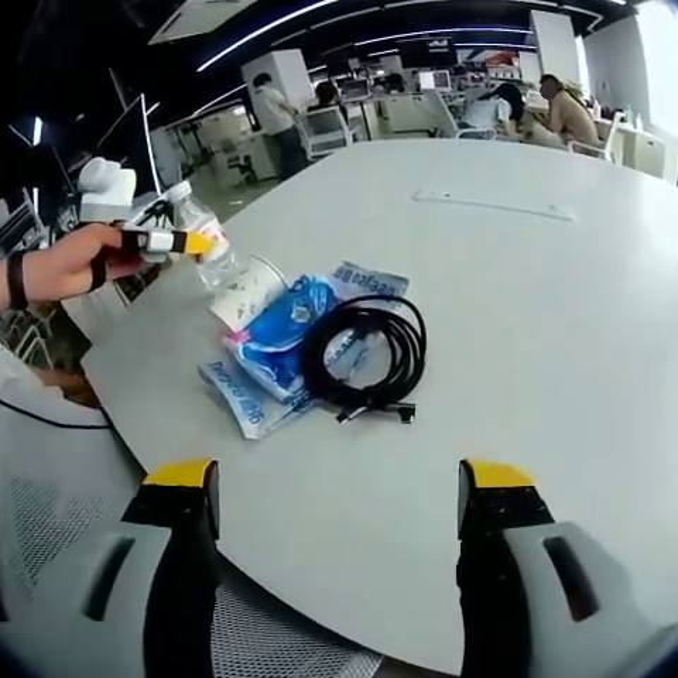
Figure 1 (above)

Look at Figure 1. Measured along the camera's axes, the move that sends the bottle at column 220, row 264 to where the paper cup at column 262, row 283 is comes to 7.7 cm to the right, 3.9 cm down and 7.2 cm back.
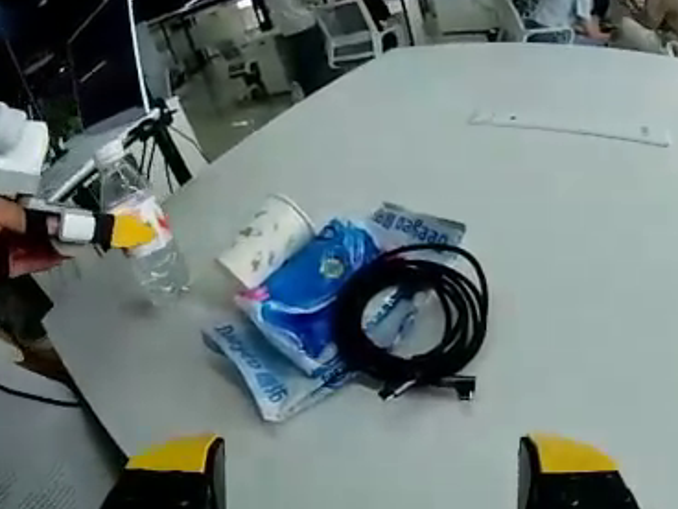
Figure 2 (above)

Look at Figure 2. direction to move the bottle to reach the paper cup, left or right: right
